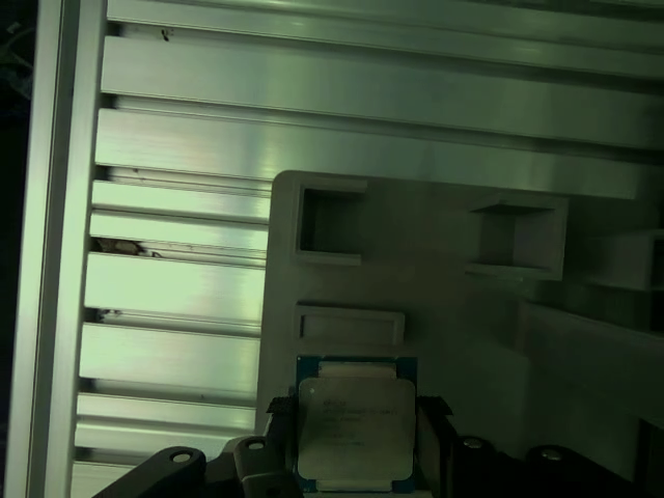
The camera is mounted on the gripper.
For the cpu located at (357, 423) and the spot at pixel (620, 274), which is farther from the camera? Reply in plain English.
Between the cpu located at (357, 423) and the spot at pixel (620, 274), the more distant from the lens is the spot at pixel (620, 274).
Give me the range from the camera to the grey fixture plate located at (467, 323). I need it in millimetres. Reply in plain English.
In this image, the depth of the grey fixture plate located at (467, 323) is roughly 226 mm.
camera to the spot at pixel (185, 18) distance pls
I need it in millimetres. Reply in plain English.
From the look of it, the spot at pixel (185, 18) is 224 mm from the camera.
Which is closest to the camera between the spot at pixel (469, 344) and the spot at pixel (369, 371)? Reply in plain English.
For the spot at pixel (469, 344) versus the spot at pixel (369, 371), closer to the camera is the spot at pixel (369, 371).
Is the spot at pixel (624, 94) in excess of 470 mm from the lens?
No
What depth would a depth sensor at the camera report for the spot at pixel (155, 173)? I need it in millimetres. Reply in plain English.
From the look of it, the spot at pixel (155, 173) is 227 mm from the camera.
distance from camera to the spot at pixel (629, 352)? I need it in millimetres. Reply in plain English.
The scene depth at the spot at pixel (629, 352) is 146 mm.
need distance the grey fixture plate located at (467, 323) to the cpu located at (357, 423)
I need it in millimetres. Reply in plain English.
The real-world distance between the grey fixture plate located at (467, 323) and the cpu located at (357, 423) is approximately 107 mm.
